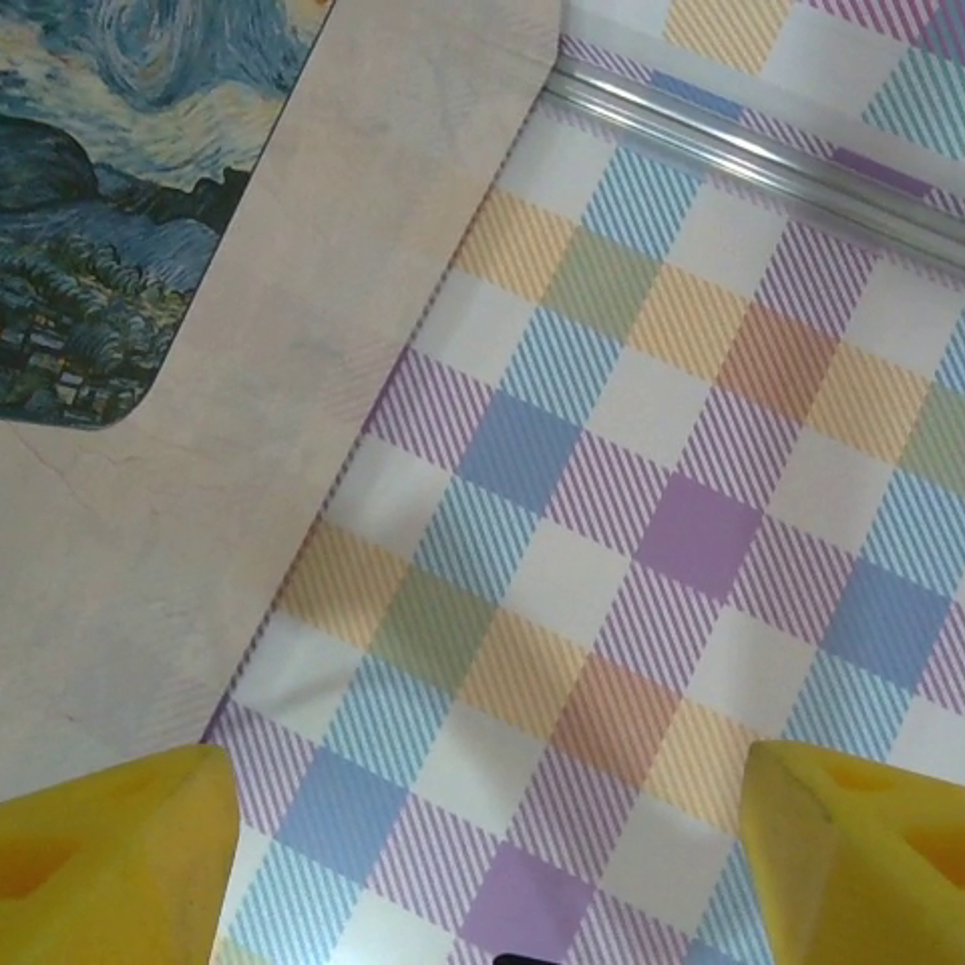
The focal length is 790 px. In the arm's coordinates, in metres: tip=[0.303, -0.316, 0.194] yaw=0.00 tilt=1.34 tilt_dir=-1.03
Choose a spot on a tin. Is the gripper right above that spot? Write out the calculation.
Tin: pixel (31, 181)
Going straight down, the gripper lands: left of the picture
Error right in the picture ≈ 0.048 m
Error up in the picture ≈ -0.015 m
Picture right, in the arm's axes = (cos(yaw), sin(yaw)) = (cos(0.00), sin(0.00)) = (1.000, 0.000)
Picture up, in the arm's axes = (-sin(yaw), cos(yaw)) = (0.000, 1.000)
Move = error right × picture right + error up × picture up = 0.048 × (1.000, 0.000) + (-0.015) × (0.000, 1.000) = (0.048, -0.015) m
New position = tip + move = (0.303, -0.316) + (0.048, -0.015) = (0.351, -0.331) m
Distance to move = √(0.048² + (-0.015)²) = 0.050 m
Lined up (within 0.02 m)? 0.050 ≥ 0.02, so no
